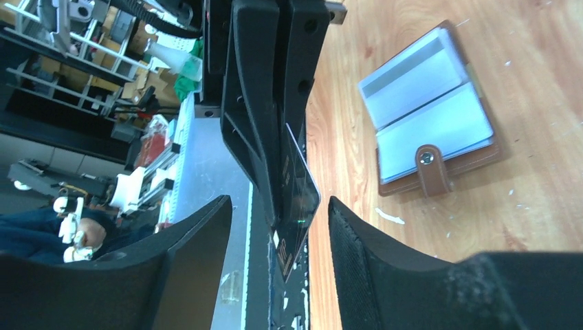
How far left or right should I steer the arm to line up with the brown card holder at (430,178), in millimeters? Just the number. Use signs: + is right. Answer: 117
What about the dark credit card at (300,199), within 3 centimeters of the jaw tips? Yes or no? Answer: yes
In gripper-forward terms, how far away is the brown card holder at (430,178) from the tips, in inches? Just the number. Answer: 2.4
